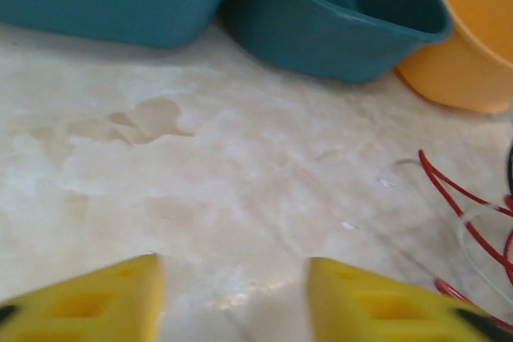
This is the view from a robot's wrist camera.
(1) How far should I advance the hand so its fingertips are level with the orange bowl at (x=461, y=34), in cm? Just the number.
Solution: 18.5
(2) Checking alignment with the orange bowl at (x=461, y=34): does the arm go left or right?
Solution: right
